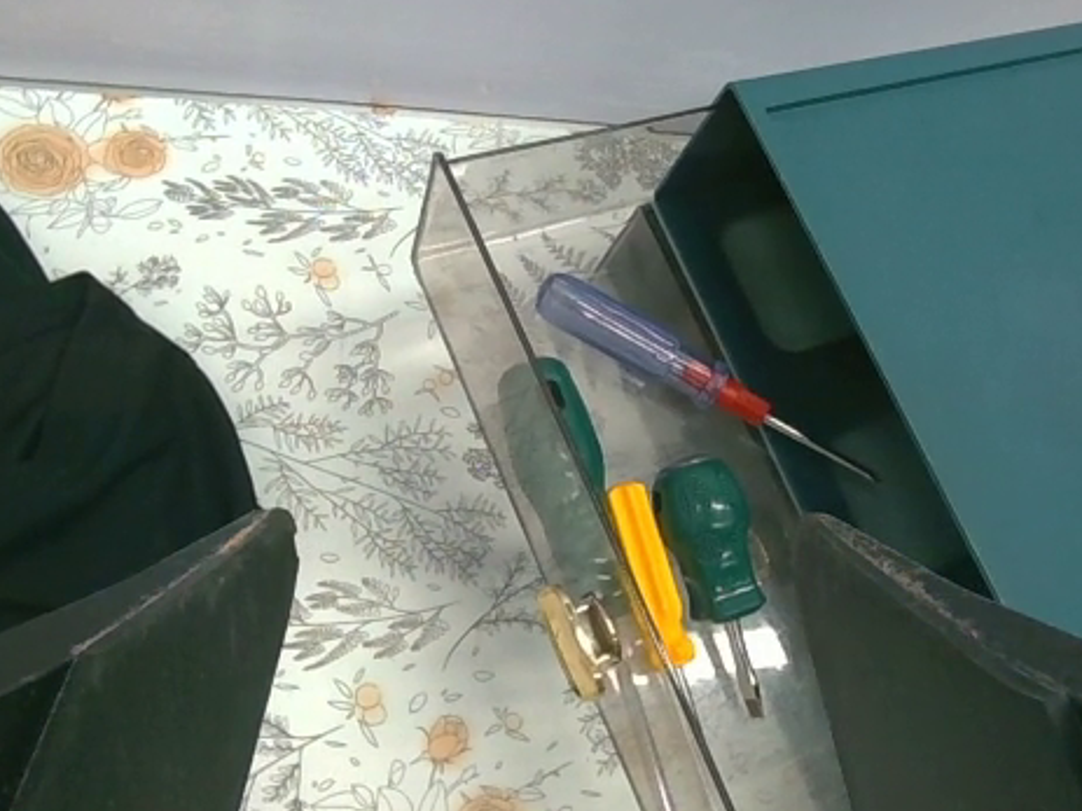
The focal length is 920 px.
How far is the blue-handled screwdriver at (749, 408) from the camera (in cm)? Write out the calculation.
True size ~ 16.4 cm
Edges: (541, 287), (874, 481)
Size in pixels = sqrt((874 - 541)**2 + (481 - 287)**2) = 385 px
Depth = focal length * true size / size in pixels = 920 * 16.4 / 385 = 39.2 cm
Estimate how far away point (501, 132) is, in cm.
50.5
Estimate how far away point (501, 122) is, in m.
0.507
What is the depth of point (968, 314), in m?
0.340
